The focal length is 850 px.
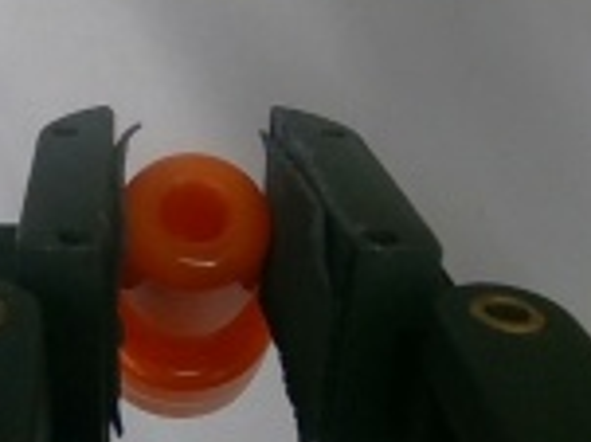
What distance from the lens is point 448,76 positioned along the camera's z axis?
20.6 cm

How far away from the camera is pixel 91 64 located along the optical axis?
197mm

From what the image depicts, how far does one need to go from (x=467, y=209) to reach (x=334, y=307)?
13.1 cm

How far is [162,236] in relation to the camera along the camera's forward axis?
90 millimetres

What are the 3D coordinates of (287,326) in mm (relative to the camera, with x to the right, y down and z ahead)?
(-1, 11, 91)

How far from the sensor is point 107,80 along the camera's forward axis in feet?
0.647

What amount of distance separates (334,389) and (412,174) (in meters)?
0.128

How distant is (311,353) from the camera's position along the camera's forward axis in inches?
3.35

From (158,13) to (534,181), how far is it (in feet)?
0.311

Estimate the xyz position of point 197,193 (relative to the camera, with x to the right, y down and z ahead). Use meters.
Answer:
(-0.010, -0.003, 0.089)

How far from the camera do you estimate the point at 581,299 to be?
8.21 inches

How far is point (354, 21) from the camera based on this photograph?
0.203 m

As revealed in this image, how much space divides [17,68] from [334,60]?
0.247 feet

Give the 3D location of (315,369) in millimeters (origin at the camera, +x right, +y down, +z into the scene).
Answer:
(1, 14, 84)

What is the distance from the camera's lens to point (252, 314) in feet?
0.338

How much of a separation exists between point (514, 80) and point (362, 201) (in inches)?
5.26

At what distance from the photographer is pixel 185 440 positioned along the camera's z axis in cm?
20.0
